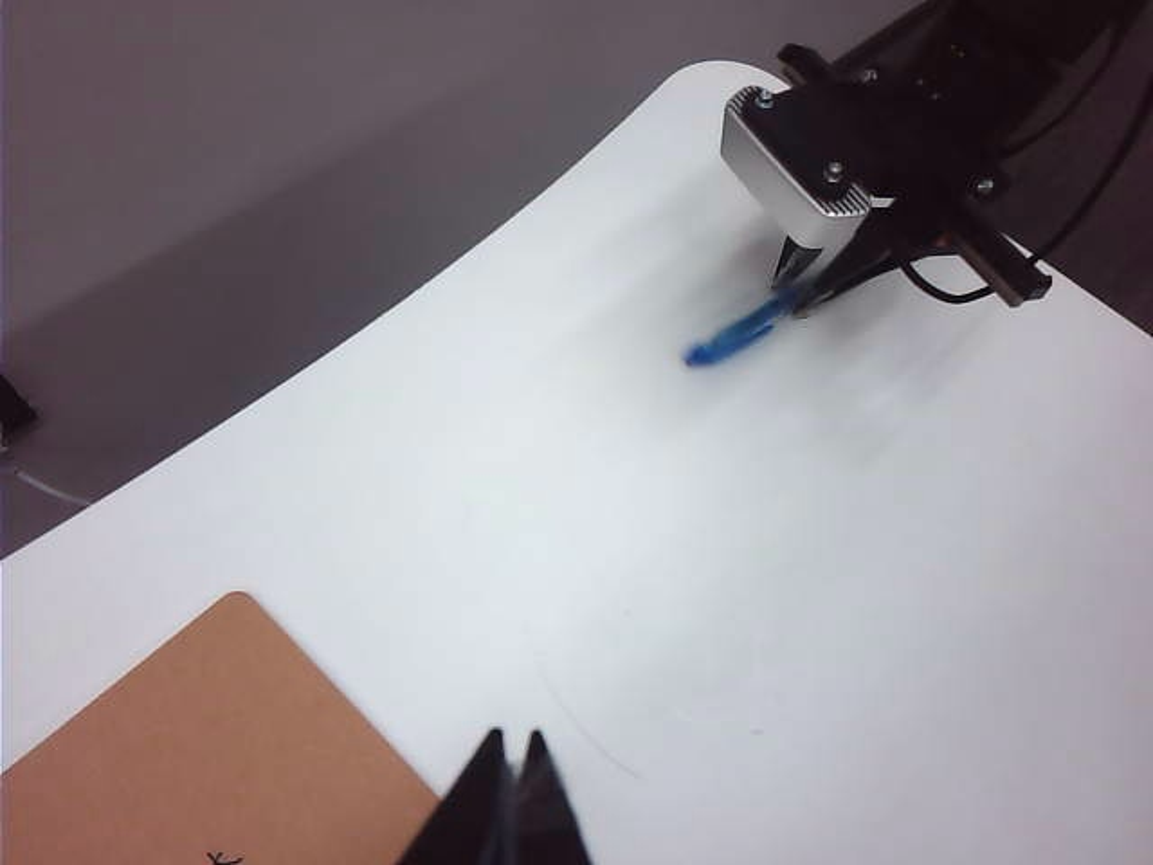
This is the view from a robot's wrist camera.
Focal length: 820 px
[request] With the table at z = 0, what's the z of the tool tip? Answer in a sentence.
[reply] The drop is 24 centimeters.
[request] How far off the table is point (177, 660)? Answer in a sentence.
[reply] Its height is 0 centimeters.
